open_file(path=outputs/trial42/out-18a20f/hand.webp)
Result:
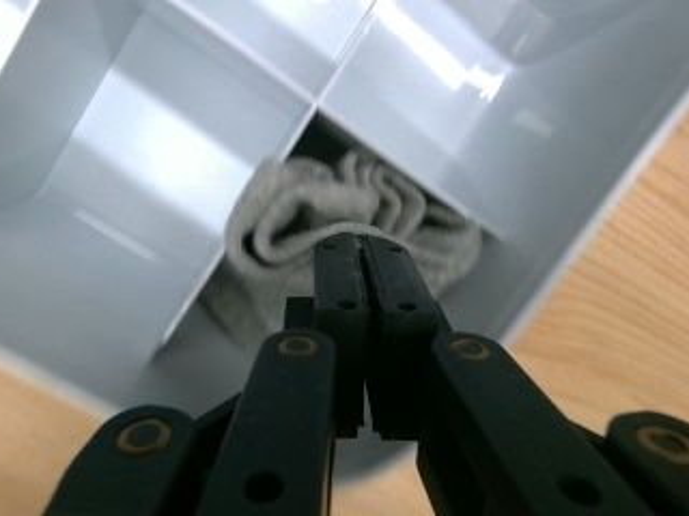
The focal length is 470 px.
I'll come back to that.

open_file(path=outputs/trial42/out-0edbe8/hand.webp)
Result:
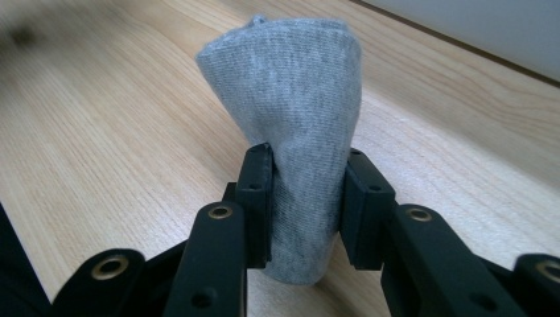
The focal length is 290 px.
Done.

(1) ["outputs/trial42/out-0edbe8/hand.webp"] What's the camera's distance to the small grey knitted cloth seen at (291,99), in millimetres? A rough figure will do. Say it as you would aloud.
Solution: Seventy-nine millimetres
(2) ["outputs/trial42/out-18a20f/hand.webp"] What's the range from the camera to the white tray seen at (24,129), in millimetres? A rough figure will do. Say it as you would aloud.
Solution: One hundred twenty-one millimetres
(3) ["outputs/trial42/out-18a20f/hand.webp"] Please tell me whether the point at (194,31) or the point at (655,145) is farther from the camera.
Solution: The point at (194,31)
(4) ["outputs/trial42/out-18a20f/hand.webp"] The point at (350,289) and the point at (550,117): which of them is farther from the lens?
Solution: The point at (550,117)
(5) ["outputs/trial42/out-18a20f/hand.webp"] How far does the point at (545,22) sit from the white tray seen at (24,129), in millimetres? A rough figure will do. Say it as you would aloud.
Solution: One hundred sixty-eight millimetres
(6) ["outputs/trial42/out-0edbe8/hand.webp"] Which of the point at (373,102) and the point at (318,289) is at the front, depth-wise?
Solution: The point at (318,289)
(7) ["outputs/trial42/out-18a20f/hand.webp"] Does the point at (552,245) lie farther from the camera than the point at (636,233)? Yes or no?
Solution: No
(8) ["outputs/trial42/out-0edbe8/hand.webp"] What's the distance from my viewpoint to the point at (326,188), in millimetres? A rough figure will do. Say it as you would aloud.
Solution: Eighty-four millimetres
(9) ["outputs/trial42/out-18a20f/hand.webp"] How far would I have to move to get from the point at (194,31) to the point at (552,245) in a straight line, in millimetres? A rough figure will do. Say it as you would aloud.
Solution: One hundred twenty-five millimetres
